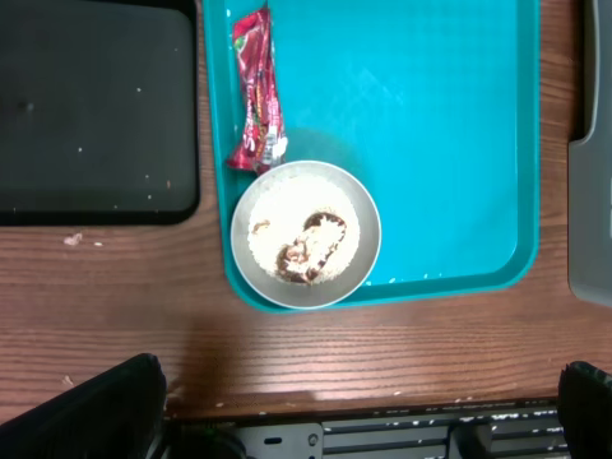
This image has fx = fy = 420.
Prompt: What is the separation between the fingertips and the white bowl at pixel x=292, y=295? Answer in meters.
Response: about 0.258 meters

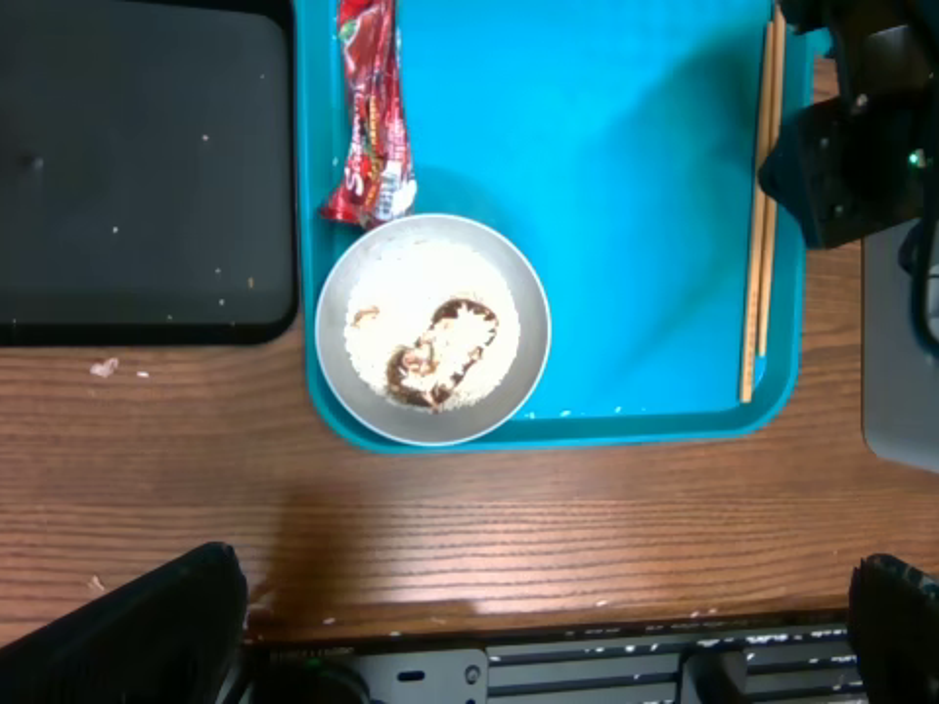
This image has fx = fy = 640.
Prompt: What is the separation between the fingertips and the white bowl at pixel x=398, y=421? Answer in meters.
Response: about 0.267 meters

